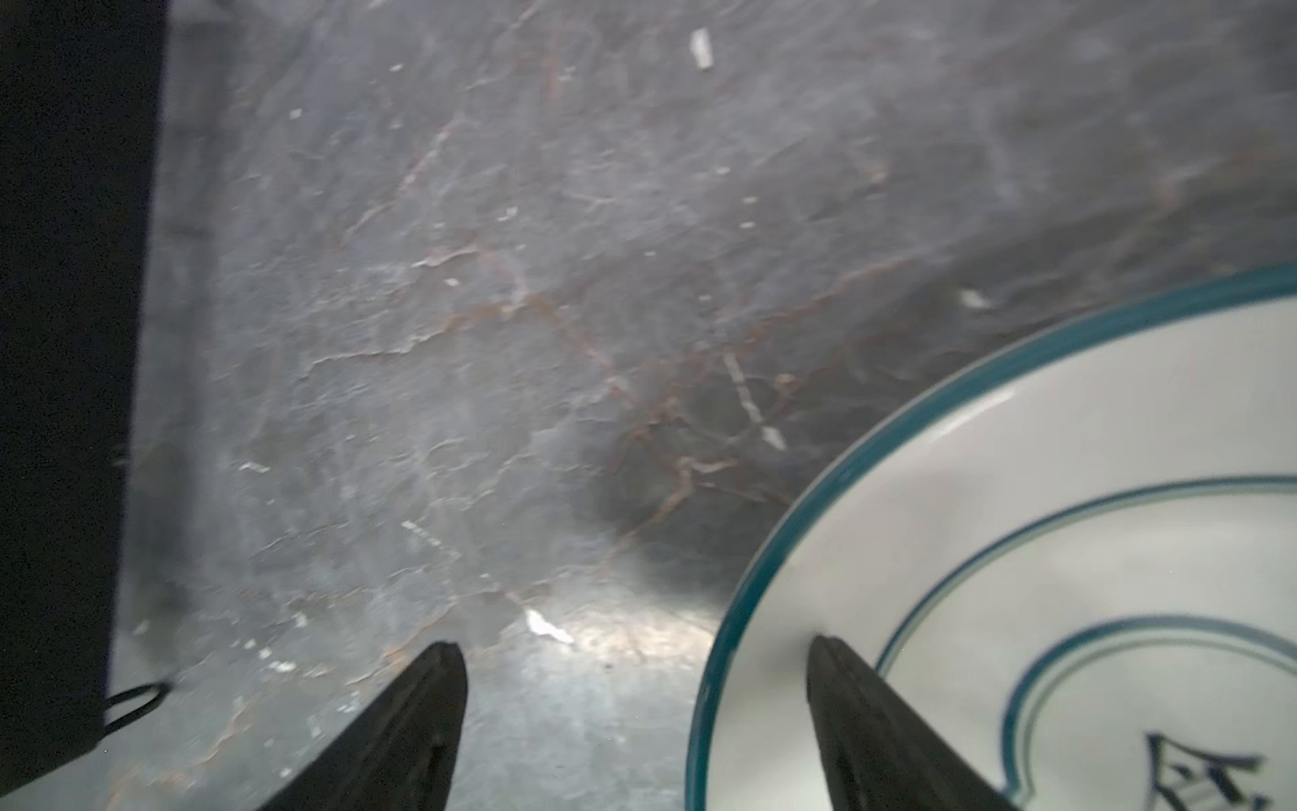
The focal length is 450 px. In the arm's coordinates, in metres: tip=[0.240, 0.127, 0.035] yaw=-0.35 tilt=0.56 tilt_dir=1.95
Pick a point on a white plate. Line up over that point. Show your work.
White plate: pixel (1119, 677)
Where the gripper would land: (669, 601)
Offset right in the picture: about 0.086 m
Offset up in the picture: about 0.006 m (as if seen from straight overhead; perspective puts the point's pixel below the landing spot)
Picture right, in the arm's axes = (cos(yaw), sin(yaw)) = (cos(-0.35), sin(-0.35)) = (0.939, -0.343)
Picture up, in the arm's axes = (-sin(yaw), cos(yaw)) = (0.343, 0.939)
Move = offset right * picture right + offset up * picture up = 0.086 * (0.939, -0.343) + 0.006 * (0.343, 0.939) = (0.083, -0.024) m
Target = tip + move = (0.240, 0.127) + (0.083, -0.024) = (0.323, 0.103) m
Length of the move = sqrt(0.083^2 + (-0.024)^2) = 0.086 m
Lined up before the move (within 0.02 m)? 0.086 >= 0.02, so no
